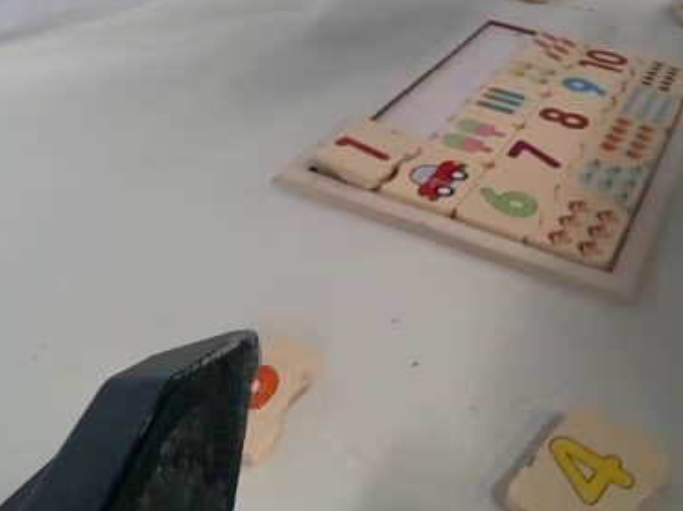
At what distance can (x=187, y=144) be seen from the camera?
0.288 metres

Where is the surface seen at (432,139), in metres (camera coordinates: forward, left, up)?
(0.289, -0.037, 0.046)

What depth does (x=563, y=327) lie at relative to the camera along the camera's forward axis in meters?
0.210

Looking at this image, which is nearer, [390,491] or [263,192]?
[390,491]

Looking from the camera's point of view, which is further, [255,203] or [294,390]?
[255,203]

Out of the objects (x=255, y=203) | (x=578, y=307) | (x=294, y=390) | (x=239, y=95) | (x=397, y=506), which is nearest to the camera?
(x=397, y=506)

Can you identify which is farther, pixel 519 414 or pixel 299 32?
pixel 299 32

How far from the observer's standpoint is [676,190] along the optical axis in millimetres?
267

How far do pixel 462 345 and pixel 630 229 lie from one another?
0.282ft

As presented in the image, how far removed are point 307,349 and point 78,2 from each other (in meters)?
0.268

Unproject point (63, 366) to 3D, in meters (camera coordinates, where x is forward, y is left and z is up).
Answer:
(0.197, 0.071, -0.029)

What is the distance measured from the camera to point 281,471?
171 millimetres

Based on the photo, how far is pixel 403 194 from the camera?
25.6 cm

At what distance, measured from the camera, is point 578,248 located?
23.4 cm

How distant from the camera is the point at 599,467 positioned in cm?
16.4

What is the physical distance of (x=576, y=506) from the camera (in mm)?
156

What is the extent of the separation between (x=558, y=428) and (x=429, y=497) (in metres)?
0.036

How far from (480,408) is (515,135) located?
0.142 meters

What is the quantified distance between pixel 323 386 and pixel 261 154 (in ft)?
0.397

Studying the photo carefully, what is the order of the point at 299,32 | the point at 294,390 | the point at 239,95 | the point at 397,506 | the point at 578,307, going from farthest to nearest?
the point at 299,32, the point at 239,95, the point at 578,307, the point at 294,390, the point at 397,506

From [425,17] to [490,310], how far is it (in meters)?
0.237

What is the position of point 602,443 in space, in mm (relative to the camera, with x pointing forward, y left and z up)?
(169, -64, -46)

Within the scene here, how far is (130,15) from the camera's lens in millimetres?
382
